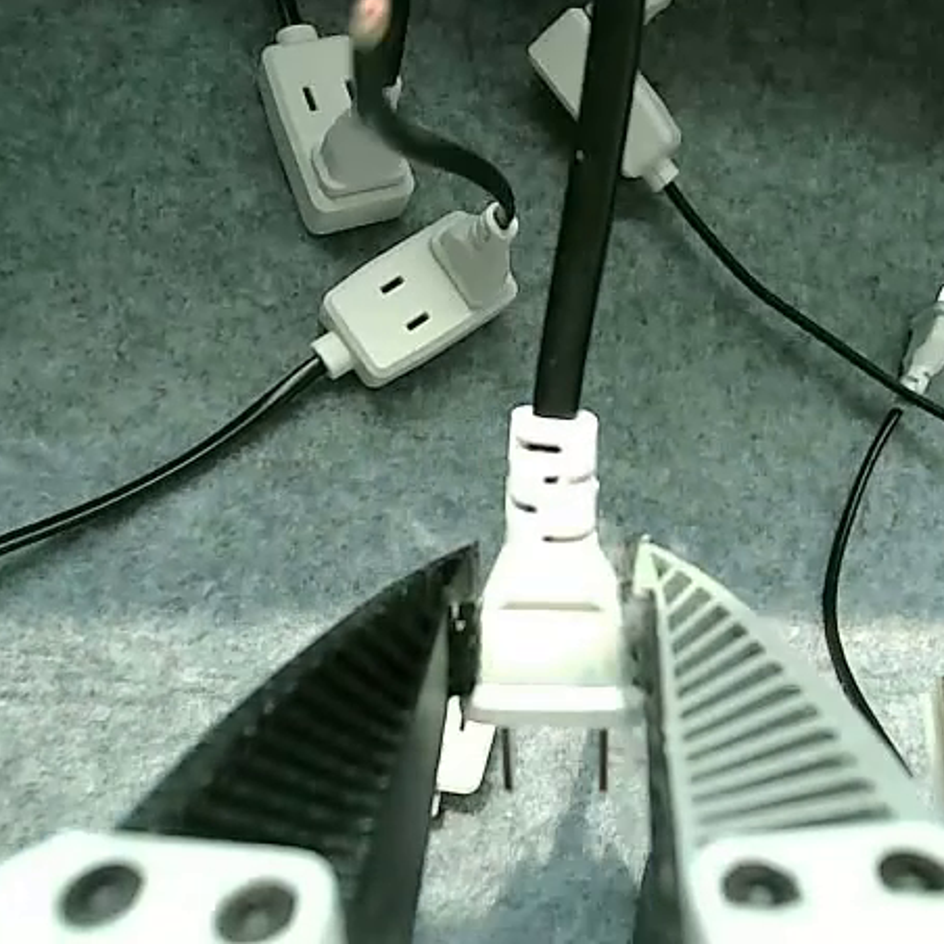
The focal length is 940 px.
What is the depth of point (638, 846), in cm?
26.6
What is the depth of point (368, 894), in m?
0.080
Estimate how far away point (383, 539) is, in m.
0.257
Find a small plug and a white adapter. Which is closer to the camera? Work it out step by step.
Small plug: pixel (940, 326), depth ~ 30.6 cm
White adapter: pixel (347, 180), depth ~ 24.3 cm
Compare the depths: 24.3 < 30.6
Closer: white adapter
